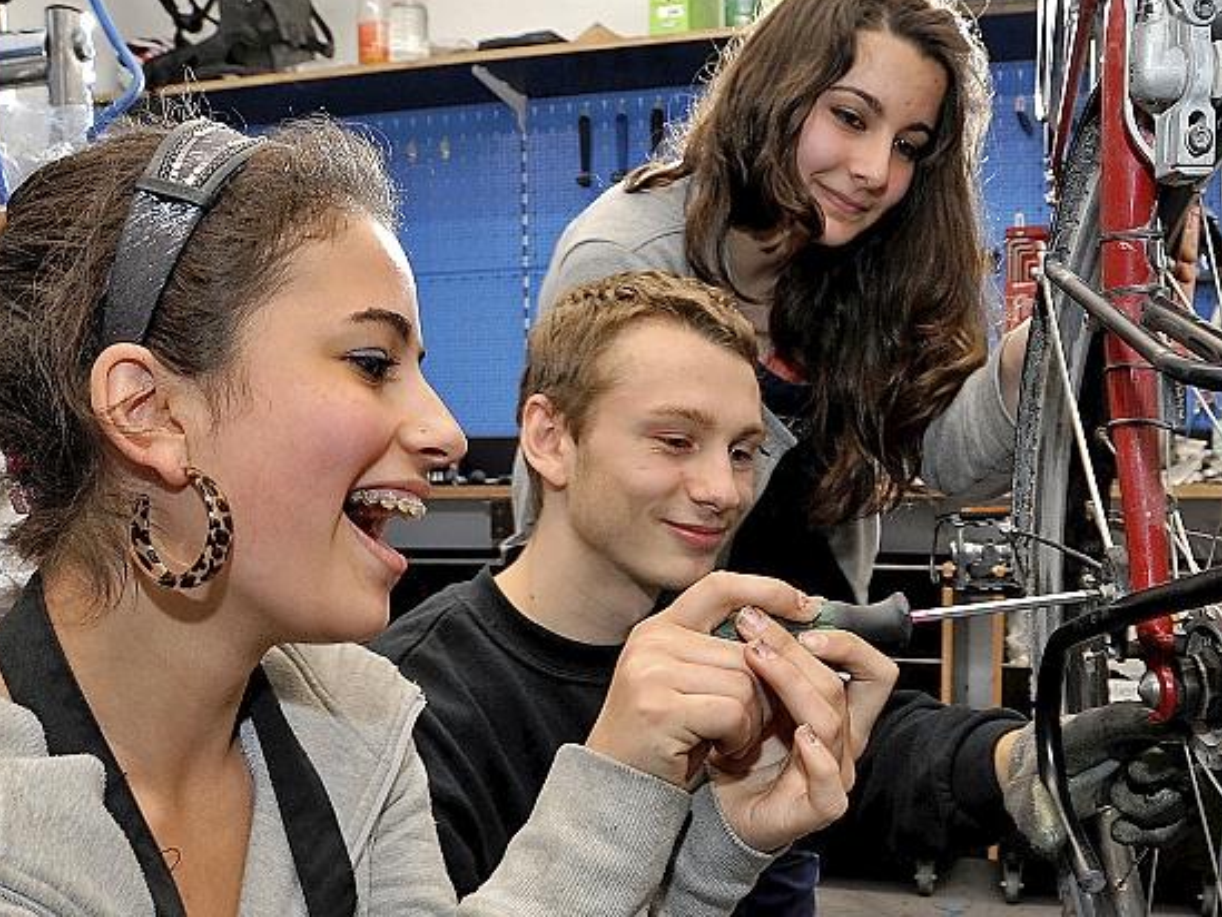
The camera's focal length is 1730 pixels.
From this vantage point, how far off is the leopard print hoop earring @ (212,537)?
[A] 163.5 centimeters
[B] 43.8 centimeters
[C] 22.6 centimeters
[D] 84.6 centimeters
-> D
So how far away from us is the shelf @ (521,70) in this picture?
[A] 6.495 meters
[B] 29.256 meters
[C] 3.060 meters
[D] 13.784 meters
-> C
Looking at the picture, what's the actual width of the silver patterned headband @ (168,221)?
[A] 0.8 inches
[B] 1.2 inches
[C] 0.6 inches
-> B
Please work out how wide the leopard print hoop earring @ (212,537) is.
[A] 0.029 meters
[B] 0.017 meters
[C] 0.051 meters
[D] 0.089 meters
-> C
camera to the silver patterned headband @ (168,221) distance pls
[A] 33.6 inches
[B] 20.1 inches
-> A
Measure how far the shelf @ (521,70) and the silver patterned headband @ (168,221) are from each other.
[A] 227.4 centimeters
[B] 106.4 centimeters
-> A
